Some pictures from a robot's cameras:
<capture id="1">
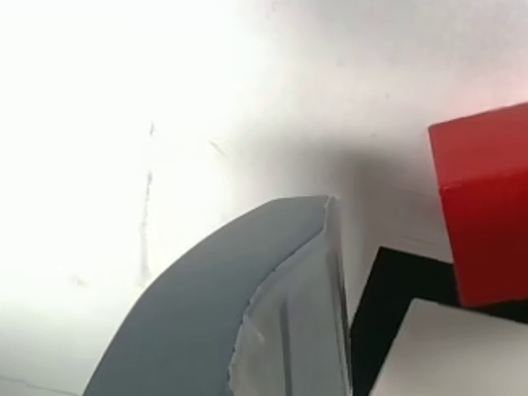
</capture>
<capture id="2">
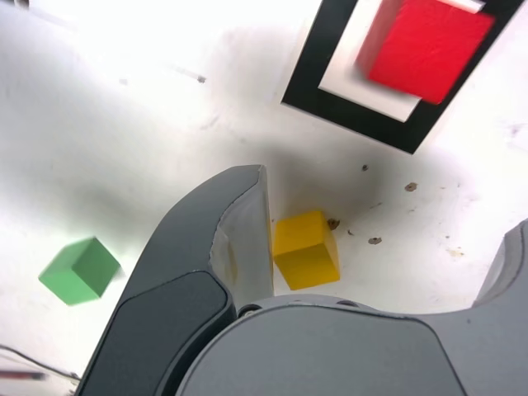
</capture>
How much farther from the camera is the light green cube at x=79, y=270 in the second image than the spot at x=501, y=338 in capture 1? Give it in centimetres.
4.5
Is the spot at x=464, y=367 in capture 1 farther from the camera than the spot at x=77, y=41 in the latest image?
yes
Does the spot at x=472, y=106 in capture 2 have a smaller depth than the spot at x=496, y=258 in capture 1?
no
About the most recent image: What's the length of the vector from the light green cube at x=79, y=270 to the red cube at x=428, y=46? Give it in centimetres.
29.1
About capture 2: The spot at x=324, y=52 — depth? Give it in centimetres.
18.9
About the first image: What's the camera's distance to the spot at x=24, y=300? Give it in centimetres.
24.5
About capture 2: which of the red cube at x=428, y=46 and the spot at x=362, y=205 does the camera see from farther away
spot at x=362, y=205
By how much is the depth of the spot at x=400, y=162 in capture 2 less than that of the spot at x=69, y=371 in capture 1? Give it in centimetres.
3.7
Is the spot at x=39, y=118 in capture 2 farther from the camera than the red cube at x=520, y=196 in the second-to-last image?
yes
